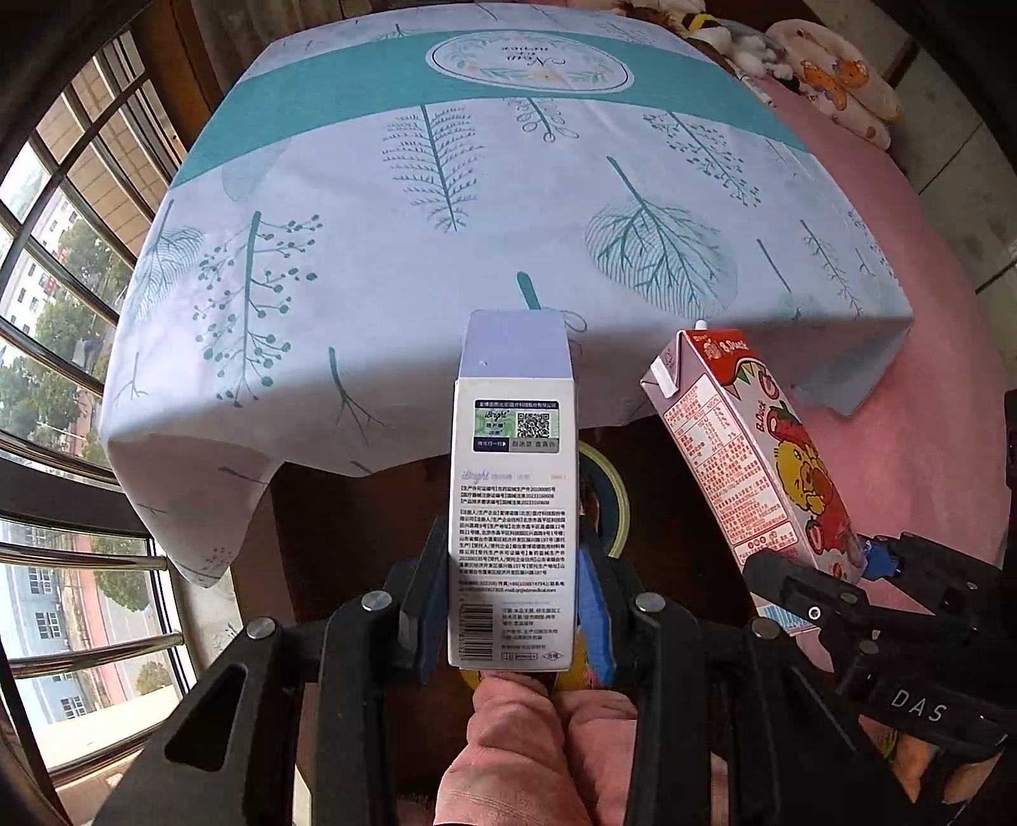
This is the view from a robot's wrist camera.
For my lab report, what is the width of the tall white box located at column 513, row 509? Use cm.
roughly 3.5 centimetres

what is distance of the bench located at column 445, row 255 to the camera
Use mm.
About 171 millimetres from the camera.

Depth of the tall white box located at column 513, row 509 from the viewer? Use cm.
The depth is 10.4 centimetres.

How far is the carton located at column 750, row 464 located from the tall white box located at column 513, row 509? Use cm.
I'd say 10.0 centimetres.

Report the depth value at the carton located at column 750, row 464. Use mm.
I'd estimate 133 millimetres.

